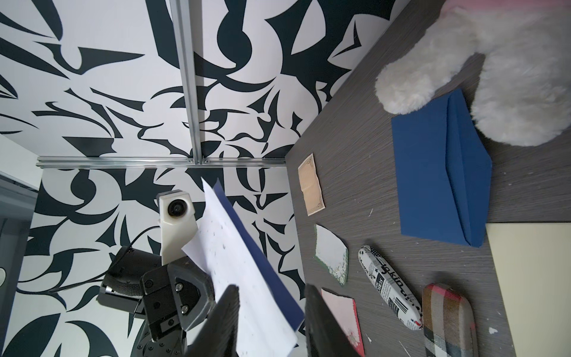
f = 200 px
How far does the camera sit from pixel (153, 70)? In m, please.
0.470
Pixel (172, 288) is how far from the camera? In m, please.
0.213
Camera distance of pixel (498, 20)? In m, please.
0.205
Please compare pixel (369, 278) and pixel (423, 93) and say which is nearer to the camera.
pixel (423, 93)
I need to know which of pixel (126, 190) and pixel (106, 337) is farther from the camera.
pixel (126, 190)
